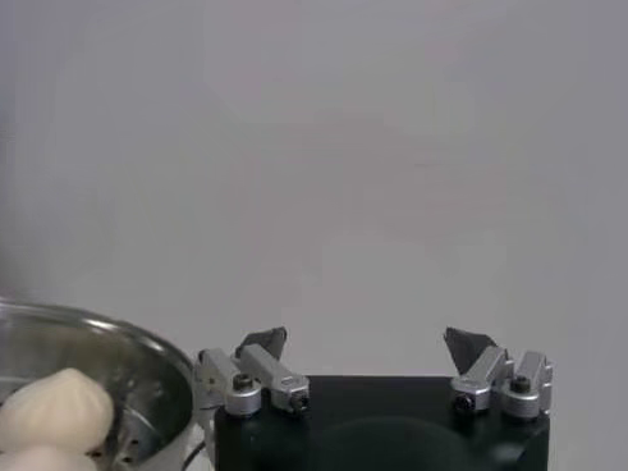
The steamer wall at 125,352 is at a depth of 399 millimetres.
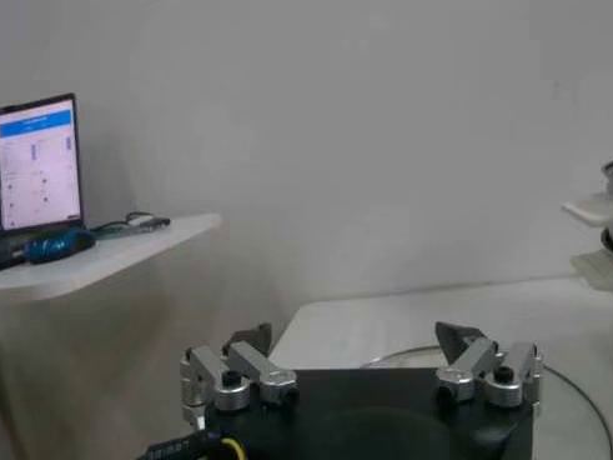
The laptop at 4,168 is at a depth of 790 millimetres.
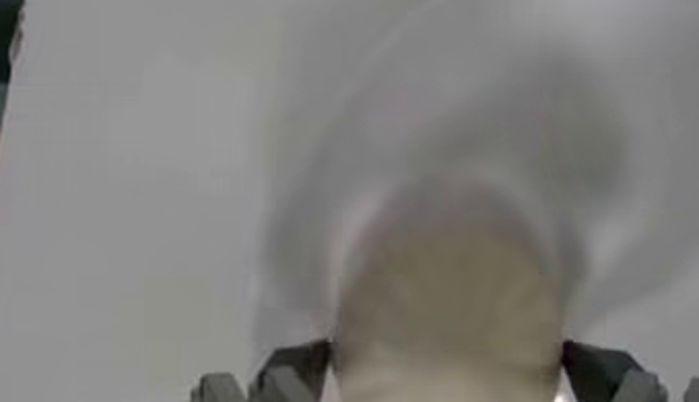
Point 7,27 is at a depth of 825 millimetres.
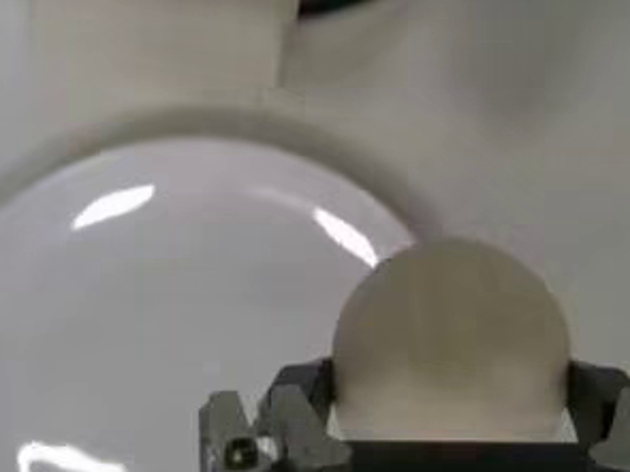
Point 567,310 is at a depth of 438 millimetres.
